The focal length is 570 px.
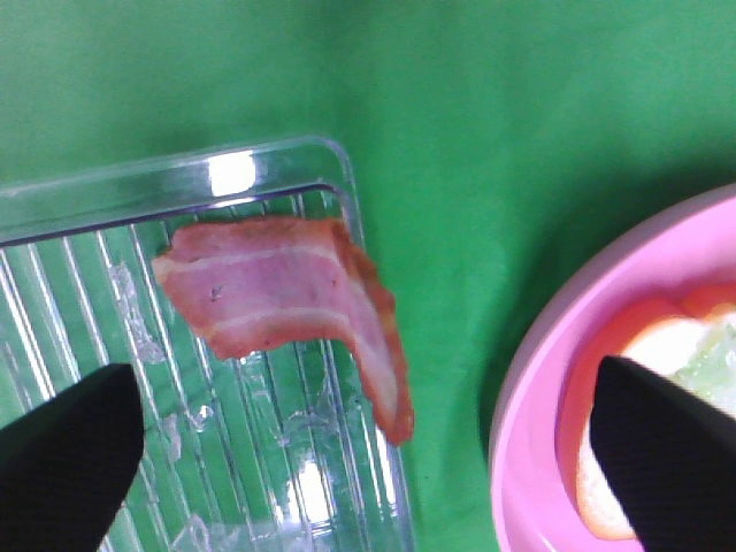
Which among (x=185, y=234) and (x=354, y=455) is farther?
(x=354, y=455)

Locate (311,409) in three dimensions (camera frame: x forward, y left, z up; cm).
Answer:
(21.7, 2.1, -6.1)

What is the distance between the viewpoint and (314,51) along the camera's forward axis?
0.184m

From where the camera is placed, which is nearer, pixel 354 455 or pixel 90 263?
pixel 90 263

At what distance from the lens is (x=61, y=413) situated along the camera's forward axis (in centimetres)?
9.4

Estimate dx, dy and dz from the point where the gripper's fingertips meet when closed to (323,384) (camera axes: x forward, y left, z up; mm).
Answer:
(94, 16, -19)

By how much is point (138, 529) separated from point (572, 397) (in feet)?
0.571

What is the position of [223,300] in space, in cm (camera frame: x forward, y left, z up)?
(19.8, 4.9, -1.7)

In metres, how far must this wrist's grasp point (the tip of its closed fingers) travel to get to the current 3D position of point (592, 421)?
0.049

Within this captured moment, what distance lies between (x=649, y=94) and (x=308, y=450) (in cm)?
18.0

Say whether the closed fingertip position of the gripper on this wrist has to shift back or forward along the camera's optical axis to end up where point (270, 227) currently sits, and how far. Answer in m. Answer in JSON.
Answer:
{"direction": "forward", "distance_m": 0.074}

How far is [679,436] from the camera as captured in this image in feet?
0.304

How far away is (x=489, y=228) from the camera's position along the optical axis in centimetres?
20.6

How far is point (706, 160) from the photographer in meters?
0.207

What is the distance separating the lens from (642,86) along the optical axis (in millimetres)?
198

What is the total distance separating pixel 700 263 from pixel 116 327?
20.9 cm

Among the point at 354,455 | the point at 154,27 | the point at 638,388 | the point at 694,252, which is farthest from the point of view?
the point at 354,455

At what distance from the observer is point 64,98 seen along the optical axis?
7.09 inches

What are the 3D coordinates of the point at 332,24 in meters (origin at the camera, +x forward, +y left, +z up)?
(0.183, 0.010, 0.072)

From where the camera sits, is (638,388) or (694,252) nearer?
(638,388)

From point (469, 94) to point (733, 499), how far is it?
0.144 meters

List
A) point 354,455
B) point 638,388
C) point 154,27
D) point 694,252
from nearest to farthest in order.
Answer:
point 638,388, point 154,27, point 694,252, point 354,455

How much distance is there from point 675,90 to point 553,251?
6.9 centimetres

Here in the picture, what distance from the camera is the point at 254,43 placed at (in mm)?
182

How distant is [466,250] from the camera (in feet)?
0.678

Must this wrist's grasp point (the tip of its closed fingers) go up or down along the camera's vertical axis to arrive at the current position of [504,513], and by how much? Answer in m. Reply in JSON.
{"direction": "down", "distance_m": 0.063}

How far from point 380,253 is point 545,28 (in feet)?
0.308
